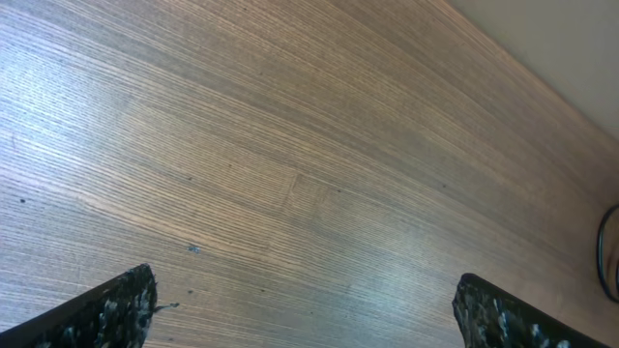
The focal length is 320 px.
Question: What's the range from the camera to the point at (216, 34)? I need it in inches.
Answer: I'd estimate 11.4 in.

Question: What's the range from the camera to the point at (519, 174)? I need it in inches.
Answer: I'd estimate 17.6 in.

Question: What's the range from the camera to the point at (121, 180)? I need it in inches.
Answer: I'd estimate 10.3 in.

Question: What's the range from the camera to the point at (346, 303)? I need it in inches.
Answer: I'd estimate 13.4 in.

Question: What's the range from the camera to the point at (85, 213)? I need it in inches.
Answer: I'd estimate 9.9 in.

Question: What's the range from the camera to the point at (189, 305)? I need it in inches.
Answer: I'd estimate 11.0 in.

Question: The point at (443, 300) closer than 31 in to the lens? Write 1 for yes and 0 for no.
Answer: 1

